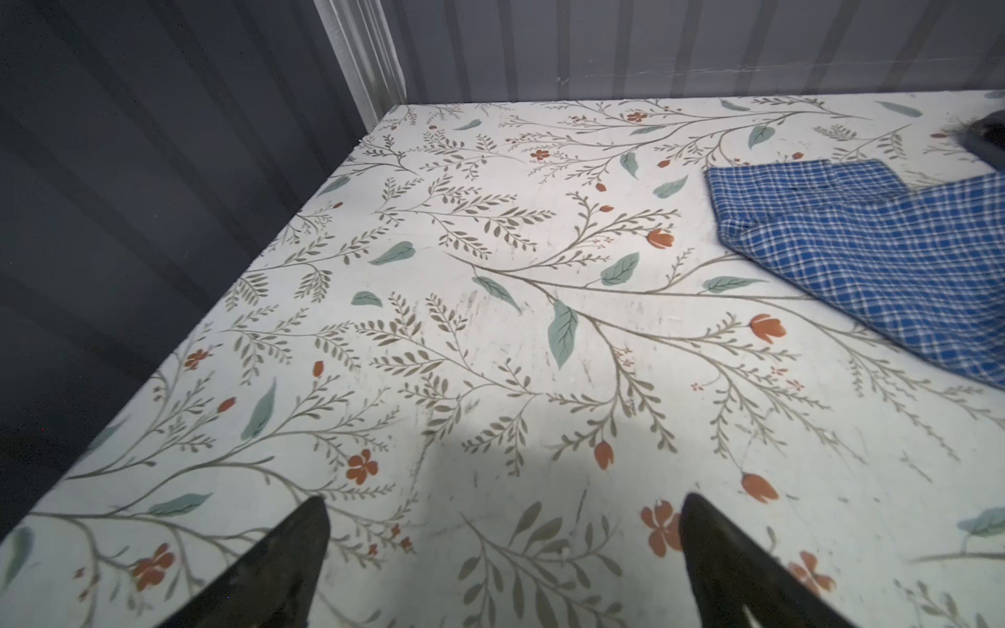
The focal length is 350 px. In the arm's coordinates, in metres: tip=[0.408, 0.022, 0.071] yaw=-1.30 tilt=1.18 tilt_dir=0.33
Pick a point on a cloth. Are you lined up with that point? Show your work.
Cloth: at (898, 254)
Going straight down, the gripper lands at: (518, 551)
Error right in the image ≈ 0.195 m
Error up in the image ≈ 0.110 m
Image right, in the arm's axes = (cos(yaw), sin(yaw)) = (cos(-1.30), sin(-1.30)) = (0.267, -0.964)
Image up, in the arm's axes = (-sin(yaw), cos(yaw)) = (0.964, 0.267)
Move = error right × image right + error up × image up = 0.195 × (0.267, -0.964) + 0.110 × (0.964, 0.267) = (0.158, -0.159) m
Goal = tip + move = (0.408, 0.022) + (0.158, -0.159) = (0.566, -0.137) m
Length of the move = √(0.158² + (-0.159)²) = 0.224 m
Lined up (within 0.02 m)? 0.224 ≥ 0.02, so no
